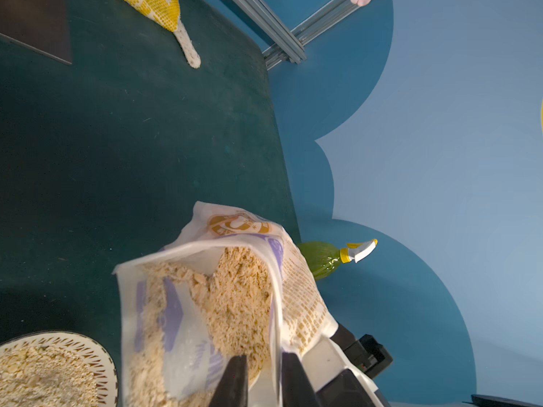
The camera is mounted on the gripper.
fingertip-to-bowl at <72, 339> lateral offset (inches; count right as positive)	-6.2
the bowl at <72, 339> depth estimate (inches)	7.8
